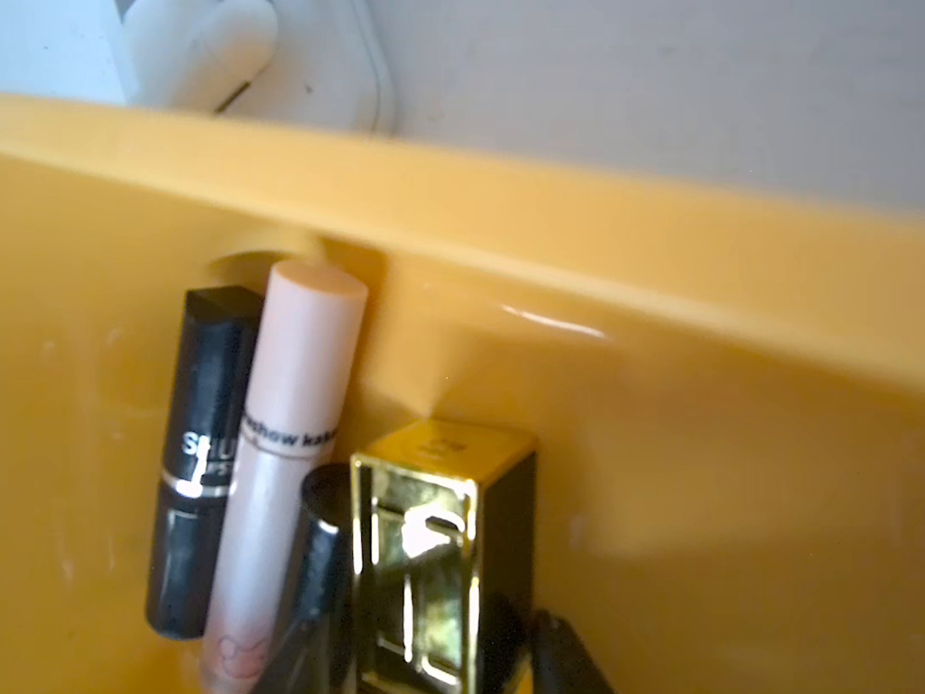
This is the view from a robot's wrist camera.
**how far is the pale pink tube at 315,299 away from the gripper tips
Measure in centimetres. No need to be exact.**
My estimate: 6 cm.

